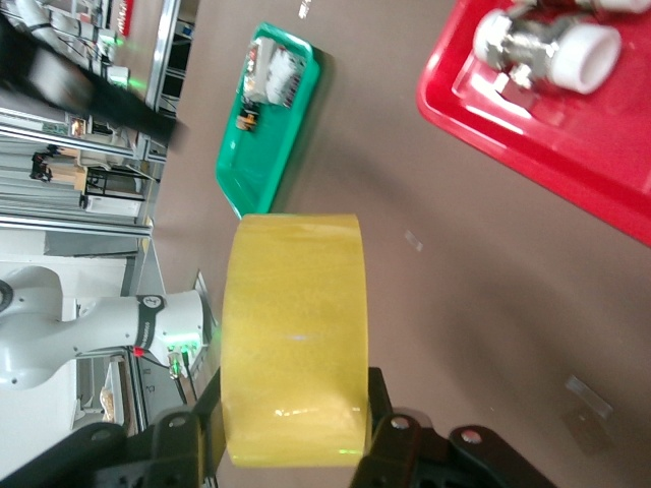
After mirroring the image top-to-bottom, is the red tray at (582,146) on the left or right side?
right
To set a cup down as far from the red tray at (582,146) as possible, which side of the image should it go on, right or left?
left
